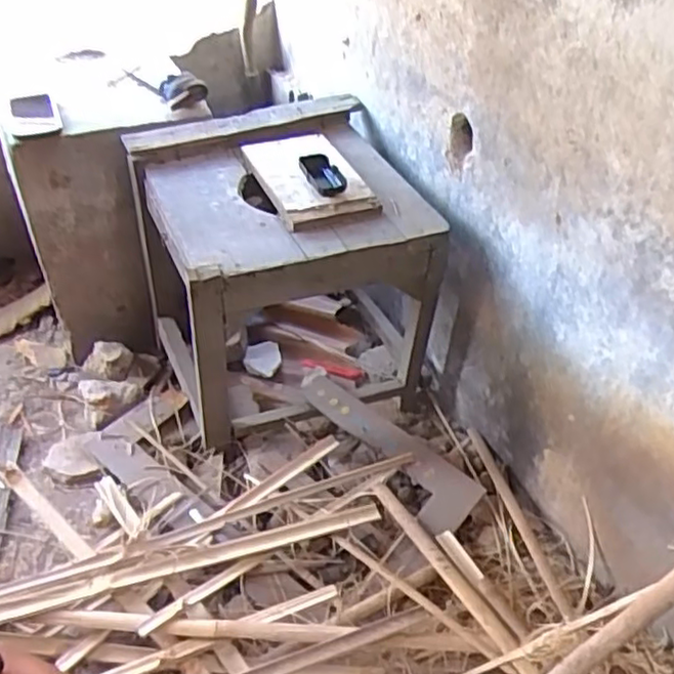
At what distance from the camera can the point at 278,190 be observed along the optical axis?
44.98 inches

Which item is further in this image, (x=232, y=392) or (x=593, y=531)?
(x=232, y=392)

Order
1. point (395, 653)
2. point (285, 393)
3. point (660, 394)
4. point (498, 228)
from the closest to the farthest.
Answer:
point (660, 394)
point (395, 653)
point (498, 228)
point (285, 393)

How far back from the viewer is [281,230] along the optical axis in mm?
1082

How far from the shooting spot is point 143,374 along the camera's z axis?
142.1 cm

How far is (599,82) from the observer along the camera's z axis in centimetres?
82.7

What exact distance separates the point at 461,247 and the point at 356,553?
529 mm

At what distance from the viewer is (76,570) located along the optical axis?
1.03 metres

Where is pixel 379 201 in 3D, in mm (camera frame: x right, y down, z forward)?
(68, -216, 1114)

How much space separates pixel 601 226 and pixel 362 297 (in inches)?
27.14

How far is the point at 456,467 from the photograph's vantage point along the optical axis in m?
1.20

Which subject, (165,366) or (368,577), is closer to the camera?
(368,577)

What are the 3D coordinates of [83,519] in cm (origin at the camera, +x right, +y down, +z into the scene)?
(-41.3, 29.8, 113.9)

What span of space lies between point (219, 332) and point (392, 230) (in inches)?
12.29

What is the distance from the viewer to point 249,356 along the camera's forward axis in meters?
1.46

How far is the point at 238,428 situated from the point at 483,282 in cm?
50.8

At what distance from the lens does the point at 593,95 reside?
0.84 metres

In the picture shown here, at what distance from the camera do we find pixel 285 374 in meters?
1.46

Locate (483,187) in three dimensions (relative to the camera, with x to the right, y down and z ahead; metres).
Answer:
(0.228, -0.231, 1.087)

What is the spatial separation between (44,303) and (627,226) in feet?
3.87

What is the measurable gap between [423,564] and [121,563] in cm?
45.3

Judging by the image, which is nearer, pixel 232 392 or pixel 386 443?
pixel 386 443

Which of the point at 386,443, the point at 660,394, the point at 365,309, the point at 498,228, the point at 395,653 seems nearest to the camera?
the point at 660,394
